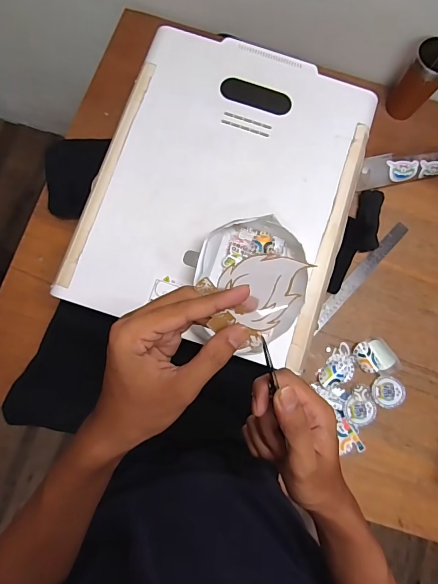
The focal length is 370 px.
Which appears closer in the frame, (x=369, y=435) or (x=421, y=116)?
(x=369, y=435)

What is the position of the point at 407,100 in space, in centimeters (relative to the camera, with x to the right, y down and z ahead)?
(39.9, -40.7, 79.2)

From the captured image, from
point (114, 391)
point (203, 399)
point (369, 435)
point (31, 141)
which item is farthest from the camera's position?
point (31, 141)

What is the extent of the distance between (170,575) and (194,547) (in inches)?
1.62

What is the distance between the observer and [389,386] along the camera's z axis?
717mm

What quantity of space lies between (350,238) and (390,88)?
364 millimetres

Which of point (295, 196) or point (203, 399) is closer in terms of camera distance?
point (203, 399)

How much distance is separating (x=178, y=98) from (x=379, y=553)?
0.661m

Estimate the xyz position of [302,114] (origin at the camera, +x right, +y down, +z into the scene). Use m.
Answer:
(0.140, -0.296, 0.625)

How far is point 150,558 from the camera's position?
1.075 feet

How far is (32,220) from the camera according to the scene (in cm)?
73.3

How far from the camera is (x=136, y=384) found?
0.261m

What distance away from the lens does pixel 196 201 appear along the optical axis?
595mm

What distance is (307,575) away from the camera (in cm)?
34.6

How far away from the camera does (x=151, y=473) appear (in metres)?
0.516

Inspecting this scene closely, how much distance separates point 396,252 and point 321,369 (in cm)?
29.3

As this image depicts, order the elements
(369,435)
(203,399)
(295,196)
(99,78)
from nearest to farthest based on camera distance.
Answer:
1. (203,399)
2. (295,196)
3. (369,435)
4. (99,78)

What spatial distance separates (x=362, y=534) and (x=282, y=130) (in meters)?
0.565

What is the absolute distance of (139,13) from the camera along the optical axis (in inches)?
34.15

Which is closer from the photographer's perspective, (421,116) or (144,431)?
(144,431)

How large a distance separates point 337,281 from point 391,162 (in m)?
0.264

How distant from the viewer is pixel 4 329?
0.697 m

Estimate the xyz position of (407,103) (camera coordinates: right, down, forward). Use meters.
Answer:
(0.403, -0.403, 0.797)
